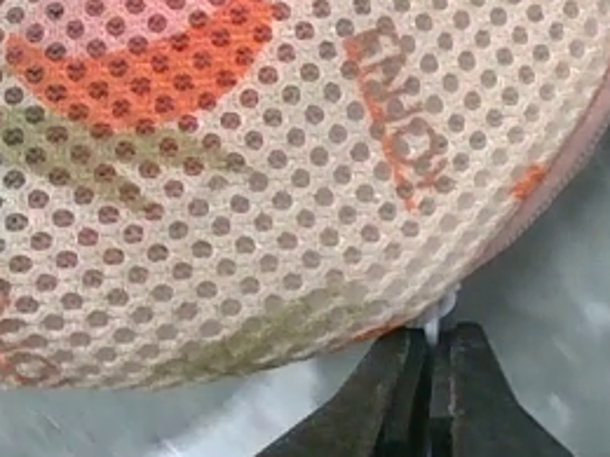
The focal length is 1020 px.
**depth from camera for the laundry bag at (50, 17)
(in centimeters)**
I'd estimate 12.5 cm.

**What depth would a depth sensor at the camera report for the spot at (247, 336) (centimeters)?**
It's roughly 12.6 cm from the lens.

